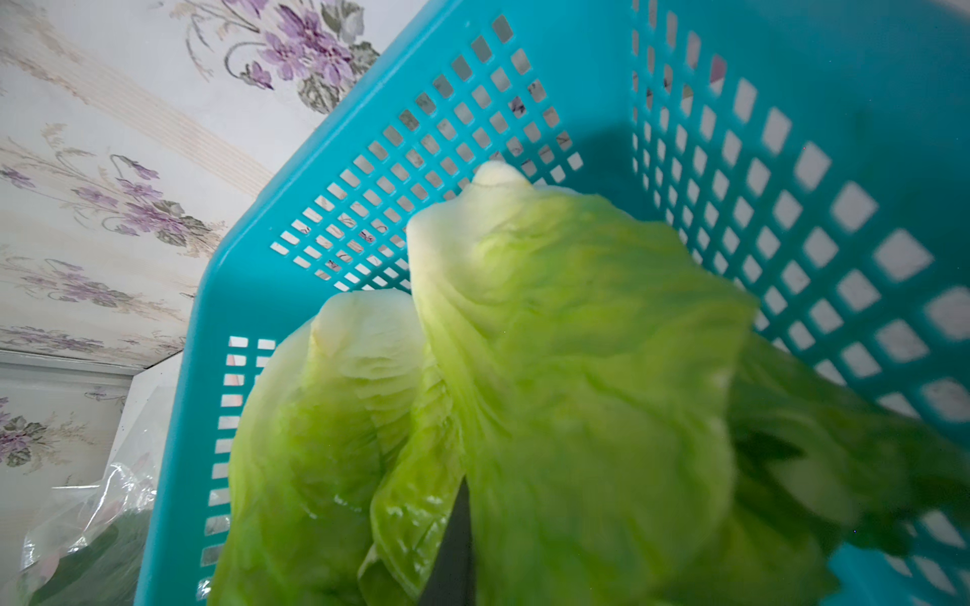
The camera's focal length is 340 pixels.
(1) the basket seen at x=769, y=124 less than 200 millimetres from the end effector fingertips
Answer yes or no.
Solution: yes
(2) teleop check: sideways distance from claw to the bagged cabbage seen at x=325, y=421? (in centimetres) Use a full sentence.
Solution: The left-right offset of the bagged cabbage seen at x=325, y=421 with respect to the end effector is 5.9 centimetres left.
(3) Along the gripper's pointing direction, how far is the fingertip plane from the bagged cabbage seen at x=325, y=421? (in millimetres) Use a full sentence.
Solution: Depth-wise, along the approach, the bagged cabbage seen at x=325, y=421 lies in front of the fingers by 28 millimetres.
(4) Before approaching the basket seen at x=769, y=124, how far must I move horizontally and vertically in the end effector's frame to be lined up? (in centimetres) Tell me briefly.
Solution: Go 6.5 centimetres right and 8.7 centimetres up.
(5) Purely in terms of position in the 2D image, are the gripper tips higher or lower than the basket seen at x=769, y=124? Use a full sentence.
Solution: In the 2D image, the gripper tips appear lower than the basket seen at x=769, y=124.
